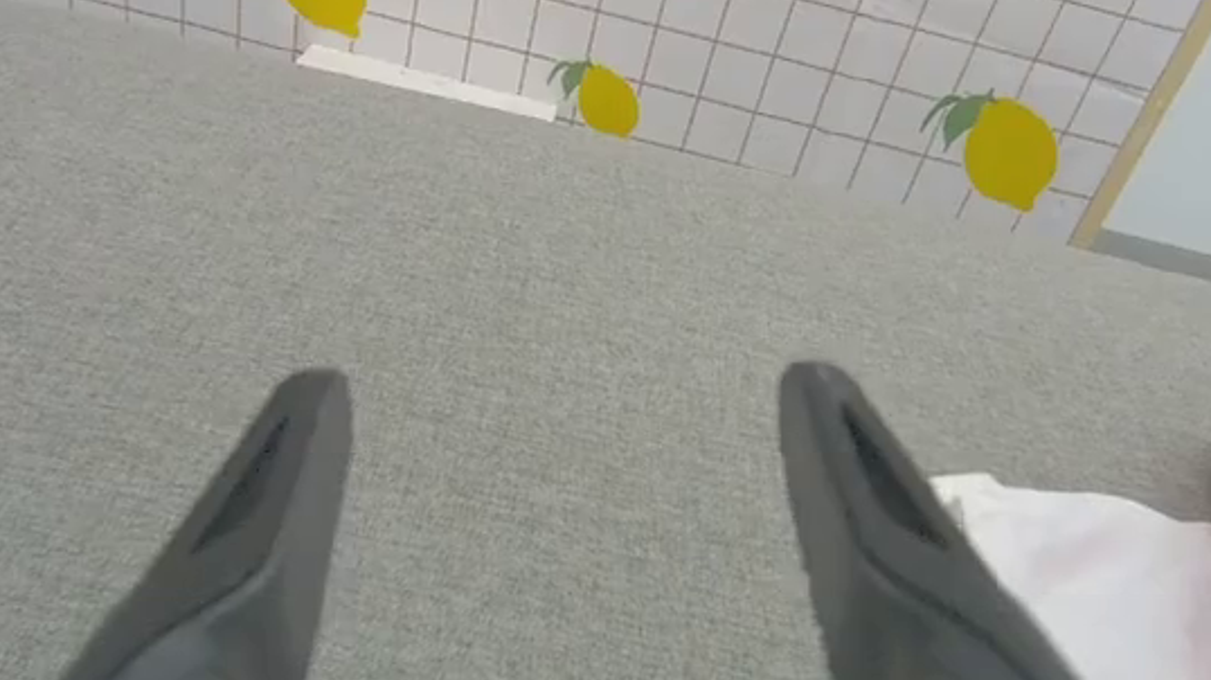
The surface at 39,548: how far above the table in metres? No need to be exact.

Its height is 0.00 m.

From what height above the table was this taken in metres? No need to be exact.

The camera is at 0.17 m.

